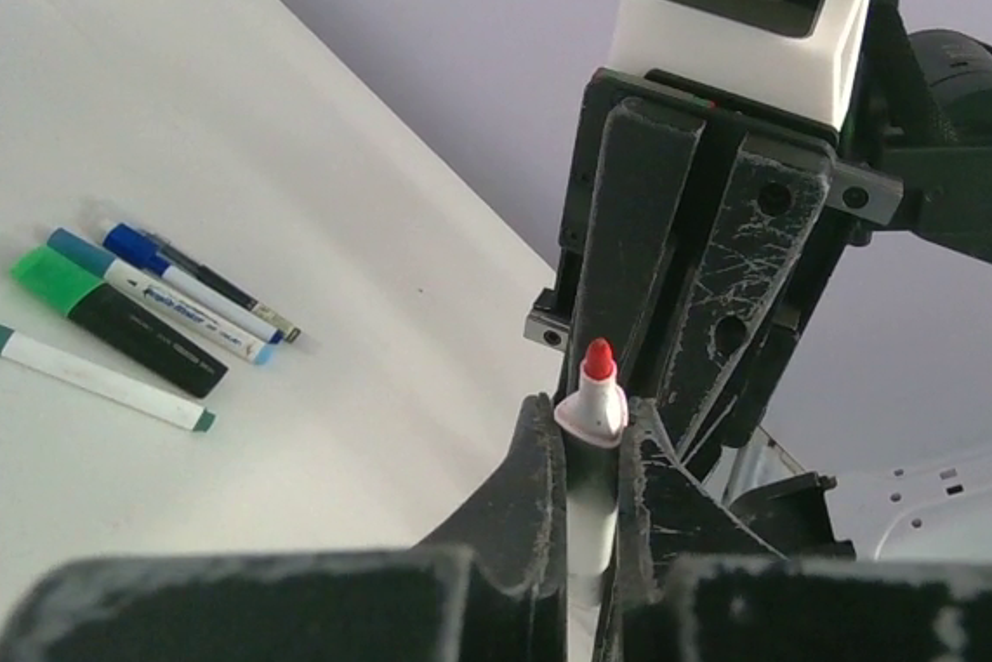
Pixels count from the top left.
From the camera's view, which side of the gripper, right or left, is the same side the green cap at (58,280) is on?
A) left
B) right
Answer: A
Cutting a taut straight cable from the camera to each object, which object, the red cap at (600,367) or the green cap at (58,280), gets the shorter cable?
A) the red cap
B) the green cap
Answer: A
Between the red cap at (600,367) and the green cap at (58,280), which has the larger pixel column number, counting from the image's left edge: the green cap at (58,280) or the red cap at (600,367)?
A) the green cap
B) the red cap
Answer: B
